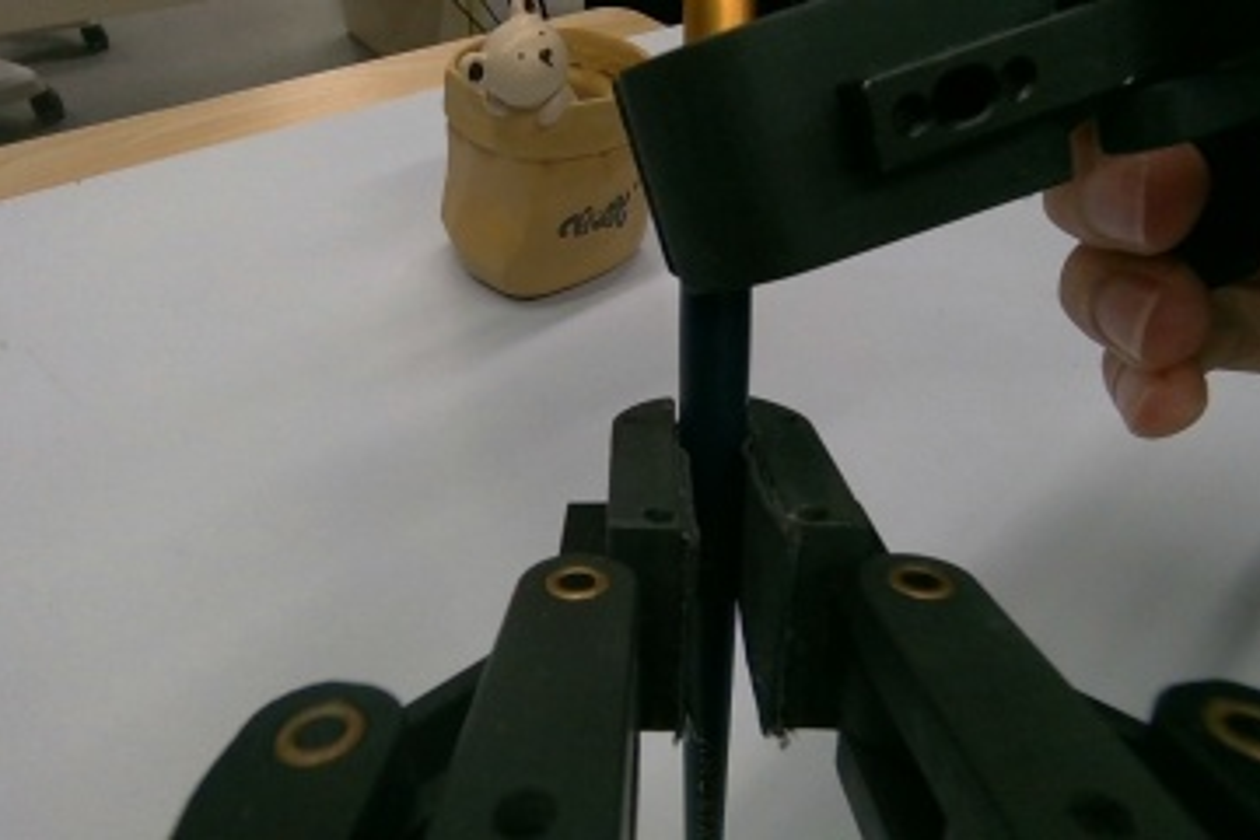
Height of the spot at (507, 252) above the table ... 0.023 m
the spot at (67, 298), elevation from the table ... 0.000 m
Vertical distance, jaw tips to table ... 0.104 m
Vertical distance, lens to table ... 0.192 m
